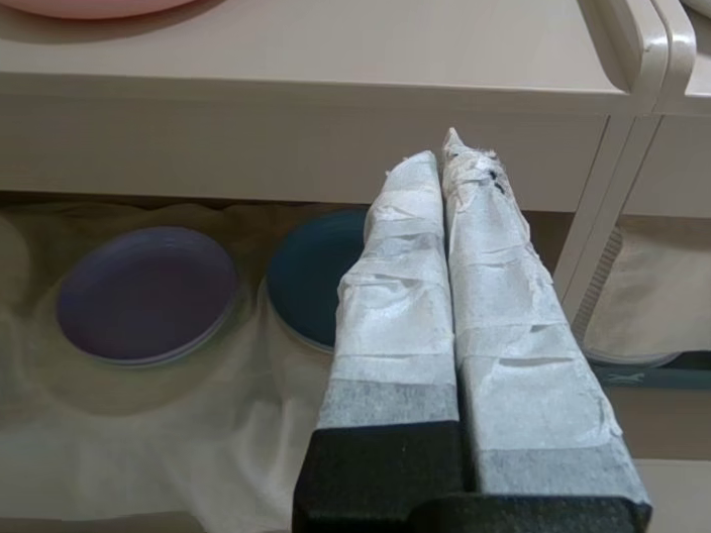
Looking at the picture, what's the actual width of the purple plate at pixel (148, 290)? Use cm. Looks like 19.2 cm.
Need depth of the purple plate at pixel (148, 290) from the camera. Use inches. I'd say 29.5 in.
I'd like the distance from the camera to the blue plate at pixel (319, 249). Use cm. 77.6 cm.
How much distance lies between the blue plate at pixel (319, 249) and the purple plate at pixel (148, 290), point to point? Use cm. That's roughly 20.1 cm.
